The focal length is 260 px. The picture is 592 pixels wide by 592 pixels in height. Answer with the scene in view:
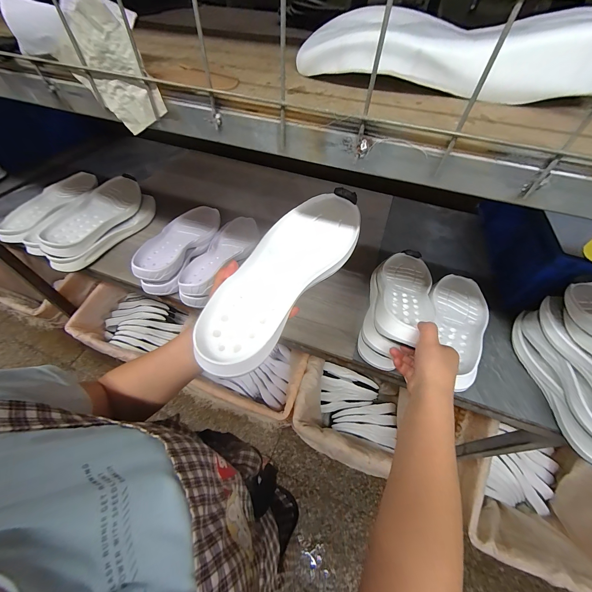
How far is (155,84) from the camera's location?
0.233 meters

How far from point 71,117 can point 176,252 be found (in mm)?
934

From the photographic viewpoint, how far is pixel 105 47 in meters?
0.220

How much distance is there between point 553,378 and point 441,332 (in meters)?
0.197

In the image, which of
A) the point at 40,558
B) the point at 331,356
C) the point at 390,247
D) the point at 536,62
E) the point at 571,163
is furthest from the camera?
the point at 390,247

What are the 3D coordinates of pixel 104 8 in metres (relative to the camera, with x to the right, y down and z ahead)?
(-0.148, -0.222, 0.199)

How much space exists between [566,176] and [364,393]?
1079 mm

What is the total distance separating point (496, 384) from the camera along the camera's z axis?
473 millimetres

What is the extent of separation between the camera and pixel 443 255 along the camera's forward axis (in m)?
0.692

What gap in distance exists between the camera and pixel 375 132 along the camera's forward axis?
20.5cm

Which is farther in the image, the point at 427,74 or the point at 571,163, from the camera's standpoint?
the point at 427,74

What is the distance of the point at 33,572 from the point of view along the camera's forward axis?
0.469 feet

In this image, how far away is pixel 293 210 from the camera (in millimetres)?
370

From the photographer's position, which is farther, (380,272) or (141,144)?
(141,144)

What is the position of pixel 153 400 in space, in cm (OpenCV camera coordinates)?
(-19.7, 14.5, 35.6)

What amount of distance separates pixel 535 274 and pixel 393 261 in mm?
257

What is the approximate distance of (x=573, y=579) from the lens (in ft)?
2.158

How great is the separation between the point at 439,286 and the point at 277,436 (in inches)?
41.71

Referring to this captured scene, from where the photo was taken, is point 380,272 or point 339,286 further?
point 339,286

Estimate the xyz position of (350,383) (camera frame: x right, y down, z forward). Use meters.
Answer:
(0.240, 0.385, 1.126)

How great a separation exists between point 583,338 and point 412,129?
49.2 centimetres

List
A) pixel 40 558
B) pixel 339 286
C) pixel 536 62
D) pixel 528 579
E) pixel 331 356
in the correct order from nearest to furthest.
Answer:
1. pixel 40 558
2. pixel 536 62
3. pixel 331 356
4. pixel 339 286
5. pixel 528 579

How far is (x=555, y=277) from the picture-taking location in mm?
481
